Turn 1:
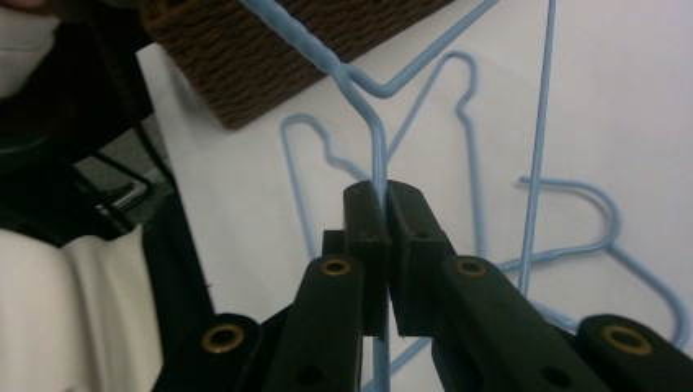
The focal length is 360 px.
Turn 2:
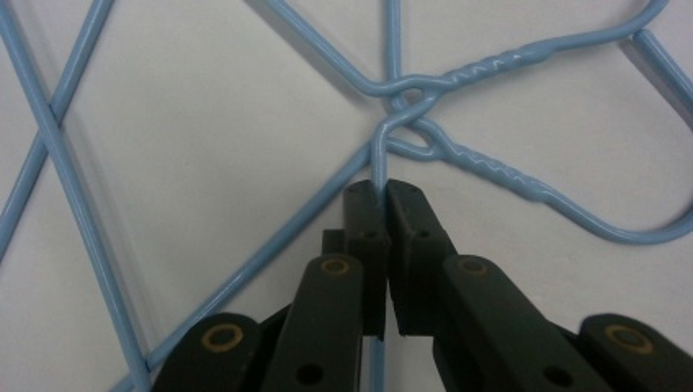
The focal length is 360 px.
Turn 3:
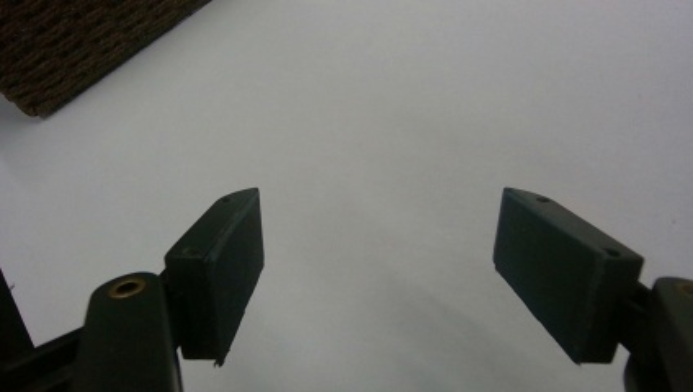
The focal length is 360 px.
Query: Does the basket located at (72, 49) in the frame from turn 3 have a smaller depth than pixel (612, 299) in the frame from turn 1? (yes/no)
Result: no
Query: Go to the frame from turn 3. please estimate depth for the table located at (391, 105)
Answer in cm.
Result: 21.9 cm
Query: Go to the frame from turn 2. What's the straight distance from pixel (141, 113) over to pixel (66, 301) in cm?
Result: 6.6 cm
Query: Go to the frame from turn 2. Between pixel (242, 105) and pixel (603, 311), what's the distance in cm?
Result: 13.0 cm
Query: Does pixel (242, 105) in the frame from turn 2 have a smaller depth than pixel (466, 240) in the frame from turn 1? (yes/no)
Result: yes
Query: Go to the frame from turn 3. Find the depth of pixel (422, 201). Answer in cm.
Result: 17.9 cm
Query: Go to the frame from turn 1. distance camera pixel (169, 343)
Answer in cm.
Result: 30.4 cm
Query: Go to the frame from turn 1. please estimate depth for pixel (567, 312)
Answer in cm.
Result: 20.2 cm
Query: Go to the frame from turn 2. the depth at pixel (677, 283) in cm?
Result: 10.8 cm
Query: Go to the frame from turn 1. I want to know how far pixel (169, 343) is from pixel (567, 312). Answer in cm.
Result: 30.3 cm
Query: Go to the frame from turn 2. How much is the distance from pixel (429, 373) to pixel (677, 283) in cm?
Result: 8.1 cm
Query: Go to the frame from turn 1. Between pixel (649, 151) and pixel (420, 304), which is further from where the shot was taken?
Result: pixel (649, 151)
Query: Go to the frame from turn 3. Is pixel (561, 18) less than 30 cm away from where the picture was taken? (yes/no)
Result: yes
